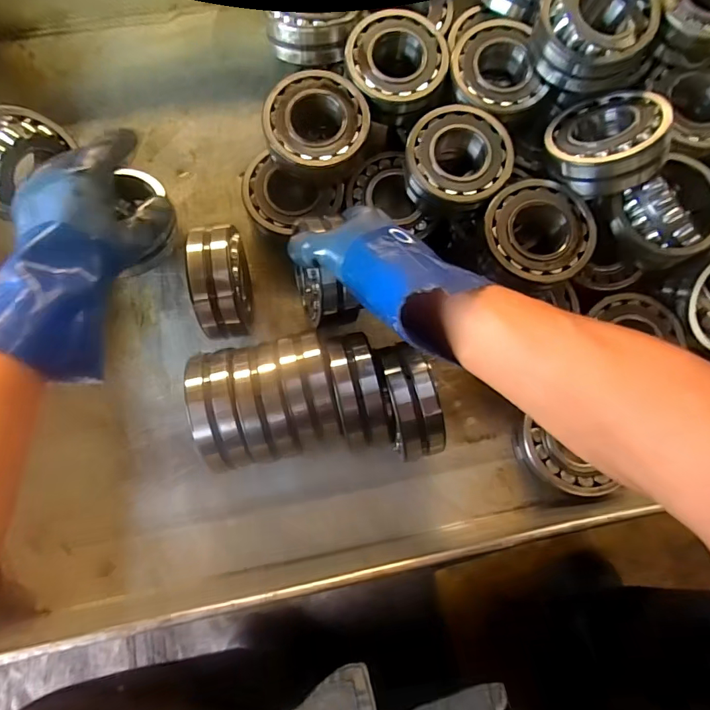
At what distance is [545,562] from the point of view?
0.579m

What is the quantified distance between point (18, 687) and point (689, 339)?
36.55 inches

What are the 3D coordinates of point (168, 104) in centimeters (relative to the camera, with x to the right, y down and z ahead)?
(-23.9, -32.2, 56.7)

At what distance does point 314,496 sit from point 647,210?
18.37 inches

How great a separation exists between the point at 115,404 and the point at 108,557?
16.1 cm

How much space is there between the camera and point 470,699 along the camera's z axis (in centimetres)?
27.5

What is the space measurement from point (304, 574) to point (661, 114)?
597mm

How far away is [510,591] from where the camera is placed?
0.602 meters

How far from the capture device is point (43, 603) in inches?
18.51

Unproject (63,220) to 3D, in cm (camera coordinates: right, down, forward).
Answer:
(-23.5, -10.9, 36.0)

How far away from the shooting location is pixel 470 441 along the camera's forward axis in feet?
1.691

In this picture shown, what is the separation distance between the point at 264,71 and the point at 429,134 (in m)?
0.250

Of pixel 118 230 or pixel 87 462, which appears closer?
pixel 118 230

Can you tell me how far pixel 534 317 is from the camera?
28.4 centimetres

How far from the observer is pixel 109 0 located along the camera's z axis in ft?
1.952

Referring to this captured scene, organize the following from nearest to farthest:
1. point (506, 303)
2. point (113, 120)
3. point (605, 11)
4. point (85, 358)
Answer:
point (506, 303), point (85, 358), point (605, 11), point (113, 120)

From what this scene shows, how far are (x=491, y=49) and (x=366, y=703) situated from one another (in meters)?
0.604

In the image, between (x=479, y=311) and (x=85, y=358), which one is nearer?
(x=479, y=311)

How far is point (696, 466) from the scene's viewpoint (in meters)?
0.225

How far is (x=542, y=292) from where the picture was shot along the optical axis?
1.630ft

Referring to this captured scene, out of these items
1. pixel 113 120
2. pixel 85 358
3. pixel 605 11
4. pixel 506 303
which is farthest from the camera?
pixel 113 120

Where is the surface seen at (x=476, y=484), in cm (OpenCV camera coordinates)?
(13.6, 14.3, 50.3)

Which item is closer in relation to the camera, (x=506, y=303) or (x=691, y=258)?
(x=506, y=303)
